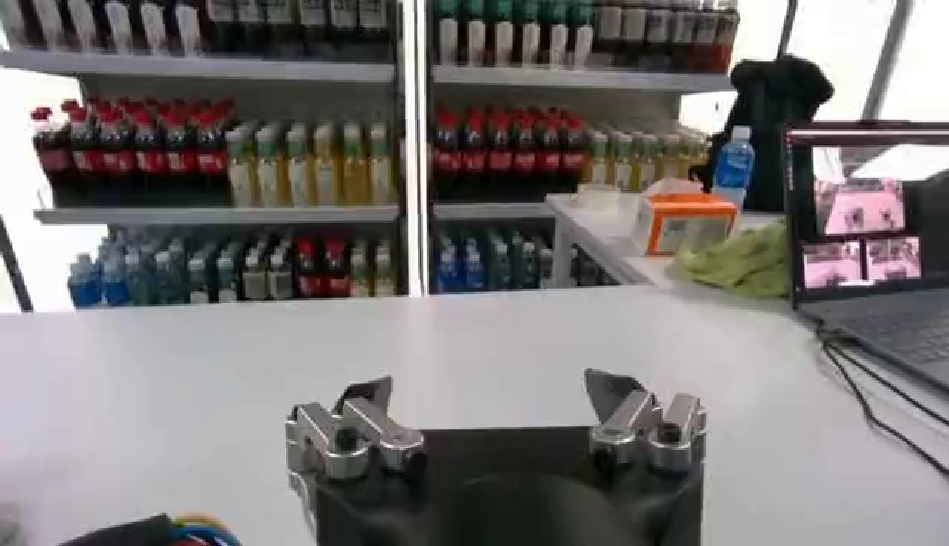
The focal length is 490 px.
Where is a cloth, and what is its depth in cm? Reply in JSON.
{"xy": [743, 266], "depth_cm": 70.1}
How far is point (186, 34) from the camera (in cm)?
115.8
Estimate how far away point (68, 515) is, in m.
0.32
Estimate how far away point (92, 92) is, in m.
1.43
